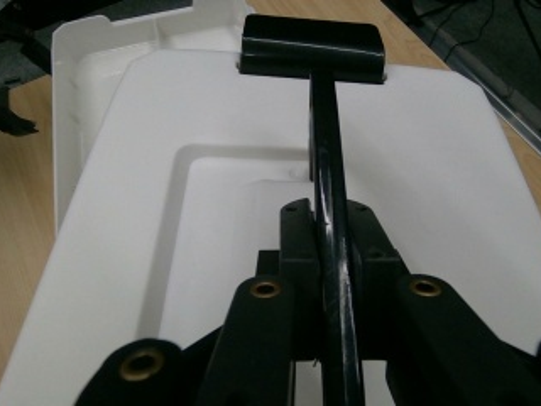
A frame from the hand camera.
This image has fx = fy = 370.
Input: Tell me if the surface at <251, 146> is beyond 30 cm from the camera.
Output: No.
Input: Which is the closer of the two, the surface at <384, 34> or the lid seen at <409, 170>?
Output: The lid seen at <409, 170>.
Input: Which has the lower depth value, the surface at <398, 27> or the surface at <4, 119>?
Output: The surface at <4, 119>.
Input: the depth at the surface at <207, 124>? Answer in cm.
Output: 17.7 cm.
